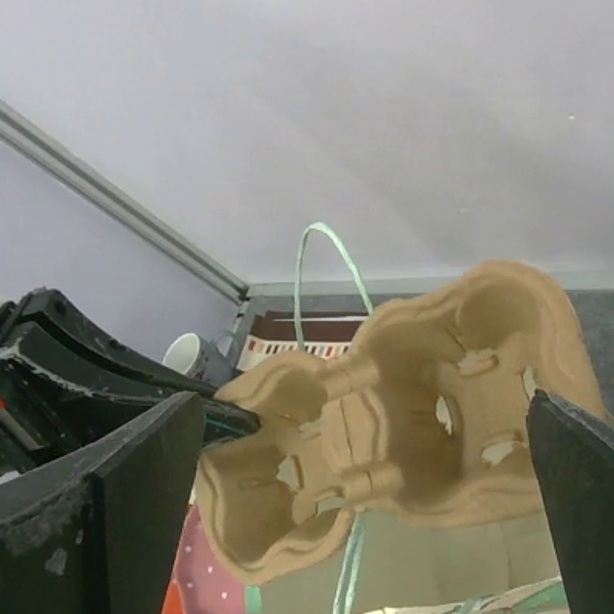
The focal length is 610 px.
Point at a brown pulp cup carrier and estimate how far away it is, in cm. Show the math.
Position in the image: (404, 426)
Edge pixels: (361, 325), (422, 524)
Size in the image = √((422 − 361)² + (524 − 325)²) = 208 px
Actual size ≈ 9.2 cm
Depth = focal length × actual size / size in the image = 610 × 9.2 / 208 = 27.0 cm
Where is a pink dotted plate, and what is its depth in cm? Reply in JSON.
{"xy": [213, 597], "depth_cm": 66.9}
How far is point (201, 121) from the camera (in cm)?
61.5
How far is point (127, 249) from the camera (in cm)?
84.4
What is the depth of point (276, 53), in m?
0.496
